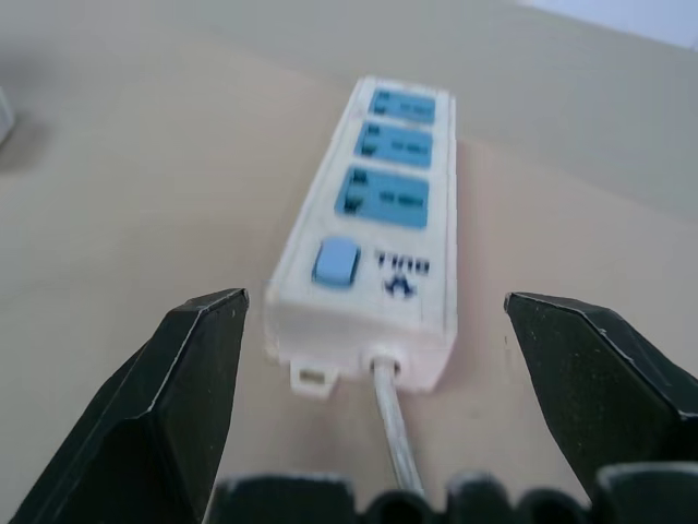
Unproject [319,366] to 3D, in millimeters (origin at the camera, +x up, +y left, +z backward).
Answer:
(-37, 9, -153)

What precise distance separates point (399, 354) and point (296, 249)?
0.162 feet

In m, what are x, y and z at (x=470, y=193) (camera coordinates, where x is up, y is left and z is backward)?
(0.038, -0.070, -0.237)

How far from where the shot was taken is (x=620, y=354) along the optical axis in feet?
0.215

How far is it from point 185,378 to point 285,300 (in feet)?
0.226

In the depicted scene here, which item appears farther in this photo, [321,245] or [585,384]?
[321,245]

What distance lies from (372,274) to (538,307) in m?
0.063

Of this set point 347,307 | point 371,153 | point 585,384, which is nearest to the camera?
point 585,384

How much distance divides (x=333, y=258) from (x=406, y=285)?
26 mm

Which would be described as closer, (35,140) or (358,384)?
(358,384)

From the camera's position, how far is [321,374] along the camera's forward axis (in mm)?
154

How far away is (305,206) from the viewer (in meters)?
0.165

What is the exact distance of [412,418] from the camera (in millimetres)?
151

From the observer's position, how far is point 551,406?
3.31 inches

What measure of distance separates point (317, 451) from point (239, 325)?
0.063 metres

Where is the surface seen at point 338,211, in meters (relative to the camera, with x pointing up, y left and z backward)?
(0.019, 0.002, -0.165)

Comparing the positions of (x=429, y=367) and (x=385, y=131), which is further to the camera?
(x=385, y=131)

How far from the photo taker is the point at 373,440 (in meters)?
0.144

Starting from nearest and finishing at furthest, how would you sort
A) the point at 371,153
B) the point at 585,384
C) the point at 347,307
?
the point at 585,384
the point at 347,307
the point at 371,153

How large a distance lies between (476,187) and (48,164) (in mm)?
223

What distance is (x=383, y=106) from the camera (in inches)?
8.91

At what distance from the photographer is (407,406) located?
15.4 centimetres

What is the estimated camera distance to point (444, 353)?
13.9 centimetres
